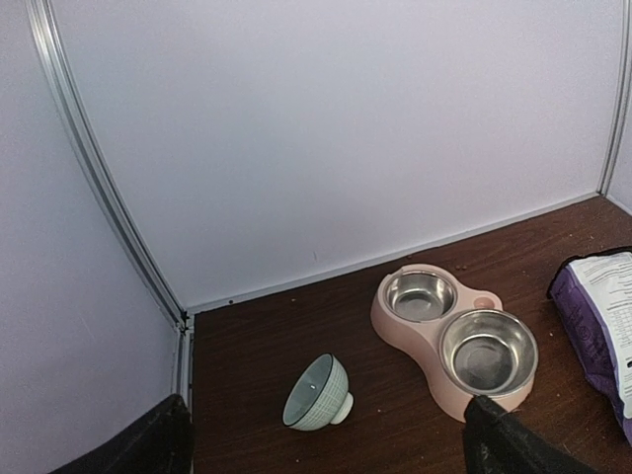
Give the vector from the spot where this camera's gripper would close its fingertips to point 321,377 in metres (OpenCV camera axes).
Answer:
(-0.006, 0.117, 0.318)

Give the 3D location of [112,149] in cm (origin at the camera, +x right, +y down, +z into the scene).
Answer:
(-34.2, -15.7, 44.5)

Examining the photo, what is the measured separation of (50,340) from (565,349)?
0.704 meters

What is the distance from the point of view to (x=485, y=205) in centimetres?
68.2

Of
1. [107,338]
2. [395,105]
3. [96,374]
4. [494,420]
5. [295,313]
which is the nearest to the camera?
[494,420]

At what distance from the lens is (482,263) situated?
610mm

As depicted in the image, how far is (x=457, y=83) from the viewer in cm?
51.4

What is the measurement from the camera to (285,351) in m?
0.524

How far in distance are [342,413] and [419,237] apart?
1.365 ft

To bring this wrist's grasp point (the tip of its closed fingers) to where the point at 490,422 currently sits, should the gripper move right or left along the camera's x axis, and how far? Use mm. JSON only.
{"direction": "right", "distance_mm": 45}

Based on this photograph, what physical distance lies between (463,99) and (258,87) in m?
0.364

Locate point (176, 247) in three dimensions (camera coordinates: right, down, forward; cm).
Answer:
(-27.3, 0.0, 57.0)

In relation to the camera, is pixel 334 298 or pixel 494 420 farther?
pixel 334 298

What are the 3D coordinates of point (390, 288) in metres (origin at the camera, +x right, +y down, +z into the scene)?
(0.108, 0.069, 0.539)

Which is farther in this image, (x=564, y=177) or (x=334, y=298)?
(x=564, y=177)

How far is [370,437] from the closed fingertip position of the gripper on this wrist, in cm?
36.0

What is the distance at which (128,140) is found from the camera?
44.5 cm

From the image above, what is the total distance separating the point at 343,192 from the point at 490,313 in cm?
32.2

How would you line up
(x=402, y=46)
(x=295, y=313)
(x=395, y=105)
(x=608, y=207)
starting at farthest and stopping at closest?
(x=608, y=207), (x=295, y=313), (x=395, y=105), (x=402, y=46)

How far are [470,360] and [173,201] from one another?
0.533 meters

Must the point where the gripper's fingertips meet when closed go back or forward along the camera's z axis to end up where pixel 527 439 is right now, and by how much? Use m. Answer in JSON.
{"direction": "back", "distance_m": 0.031}

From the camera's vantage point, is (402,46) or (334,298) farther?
(334,298)

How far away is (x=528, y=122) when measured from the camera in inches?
23.09

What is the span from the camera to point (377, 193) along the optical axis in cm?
60.4

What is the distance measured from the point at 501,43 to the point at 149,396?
863 mm

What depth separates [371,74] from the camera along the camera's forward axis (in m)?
0.480

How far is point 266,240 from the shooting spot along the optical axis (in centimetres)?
60.7
